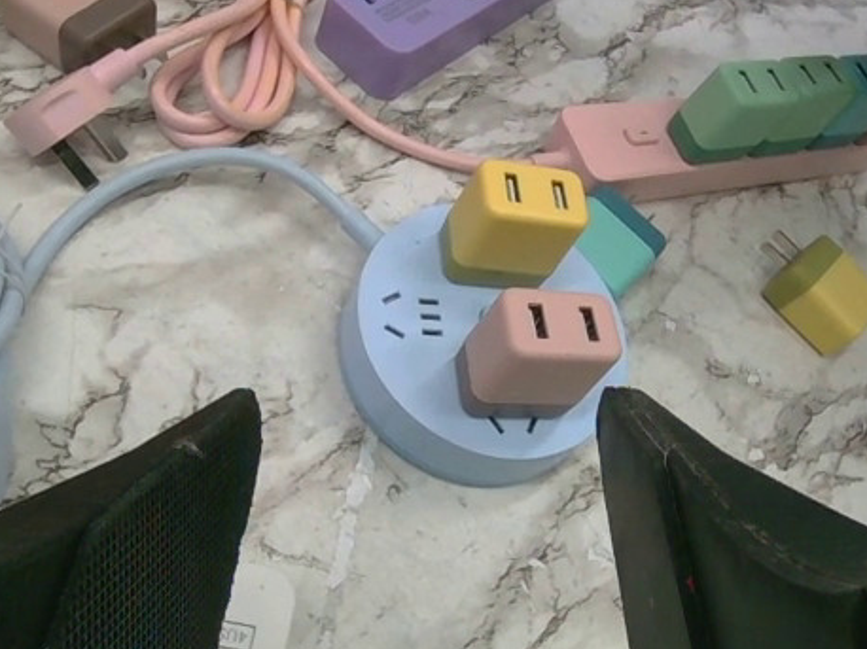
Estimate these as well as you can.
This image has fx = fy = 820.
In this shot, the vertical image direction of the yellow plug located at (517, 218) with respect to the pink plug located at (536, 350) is up.
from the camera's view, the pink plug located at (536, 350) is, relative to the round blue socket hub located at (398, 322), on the right.
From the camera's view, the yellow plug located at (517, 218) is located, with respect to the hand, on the right.
